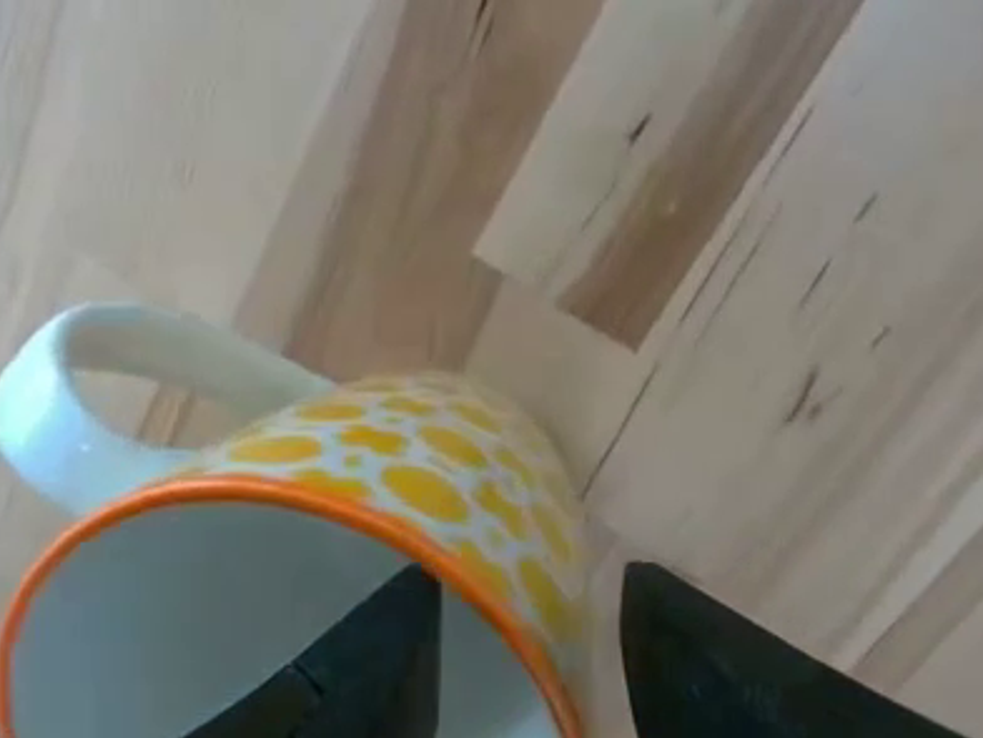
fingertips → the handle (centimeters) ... 6.6
